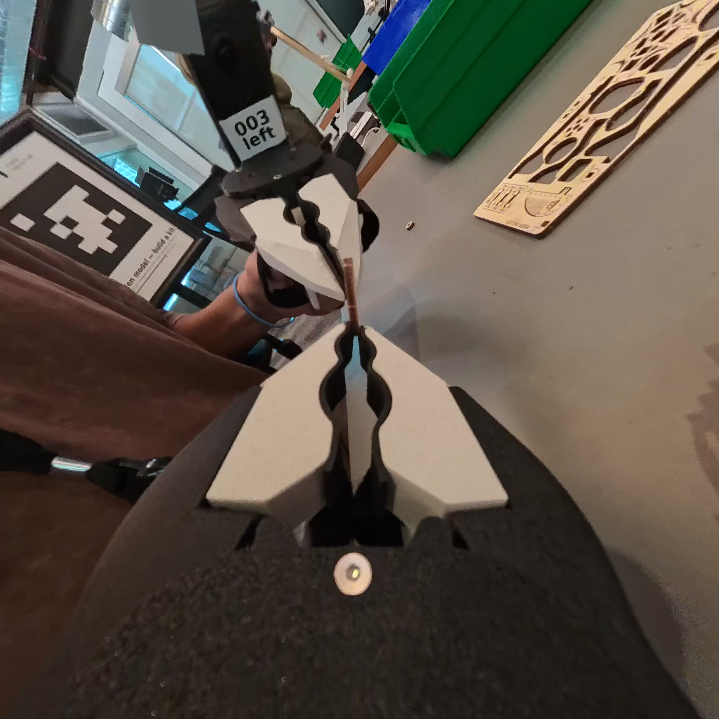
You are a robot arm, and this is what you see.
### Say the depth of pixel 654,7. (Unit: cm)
22.3 cm.

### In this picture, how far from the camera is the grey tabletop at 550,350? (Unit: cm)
15.8 cm.

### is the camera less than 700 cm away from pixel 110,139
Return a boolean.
True

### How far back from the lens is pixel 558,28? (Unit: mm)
303 mm.

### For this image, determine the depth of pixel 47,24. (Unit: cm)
312.4 cm.

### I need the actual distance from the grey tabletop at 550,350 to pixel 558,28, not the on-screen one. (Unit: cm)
36.4 cm.

